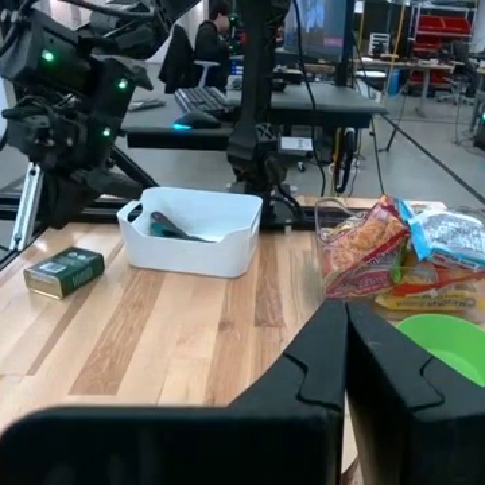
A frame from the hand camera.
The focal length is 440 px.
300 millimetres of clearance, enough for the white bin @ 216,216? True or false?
true
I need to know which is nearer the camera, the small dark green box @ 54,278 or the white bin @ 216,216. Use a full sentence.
The small dark green box @ 54,278 and the white bin @ 216,216 differ in depth, and the closer of them is the small dark green box.
